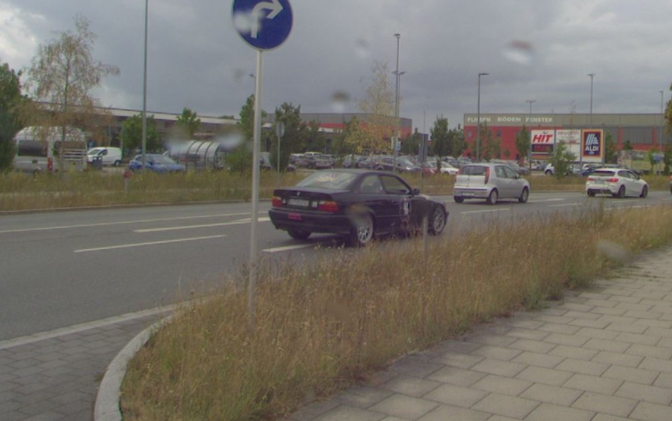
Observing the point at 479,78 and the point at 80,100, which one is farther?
the point at 479,78

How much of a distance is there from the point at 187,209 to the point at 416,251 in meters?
10.6

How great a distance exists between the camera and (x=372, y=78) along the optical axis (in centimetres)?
3958

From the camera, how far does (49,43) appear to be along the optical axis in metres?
25.4

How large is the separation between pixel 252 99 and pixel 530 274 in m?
52.9

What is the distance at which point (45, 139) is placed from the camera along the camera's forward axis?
27.3 m

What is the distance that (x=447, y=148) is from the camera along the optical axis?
174 ft

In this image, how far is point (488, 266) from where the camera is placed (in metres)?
9.04

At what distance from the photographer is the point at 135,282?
8.60 m

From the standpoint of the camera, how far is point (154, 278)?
8.83 m

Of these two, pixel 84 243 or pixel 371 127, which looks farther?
pixel 371 127

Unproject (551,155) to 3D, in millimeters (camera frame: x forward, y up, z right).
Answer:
(51379, 4166, 17169)

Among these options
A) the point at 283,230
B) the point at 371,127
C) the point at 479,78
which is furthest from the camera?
the point at 479,78

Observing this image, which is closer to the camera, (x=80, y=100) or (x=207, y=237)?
(x=207, y=237)

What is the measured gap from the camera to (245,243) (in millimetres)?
12042

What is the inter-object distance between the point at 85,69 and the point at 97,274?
19.5 metres

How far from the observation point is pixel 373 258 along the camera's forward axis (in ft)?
30.0

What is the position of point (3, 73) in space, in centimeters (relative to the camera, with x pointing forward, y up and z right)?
(3049, 578, -1437)

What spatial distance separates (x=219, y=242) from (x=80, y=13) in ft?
59.2

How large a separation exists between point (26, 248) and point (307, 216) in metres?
4.34

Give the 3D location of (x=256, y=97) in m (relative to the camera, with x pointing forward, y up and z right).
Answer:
(58.61, 9.54, -6.80)

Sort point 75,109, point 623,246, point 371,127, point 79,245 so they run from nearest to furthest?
point 623,246 < point 79,245 < point 75,109 < point 371,127

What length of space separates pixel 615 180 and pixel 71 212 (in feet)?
79.8
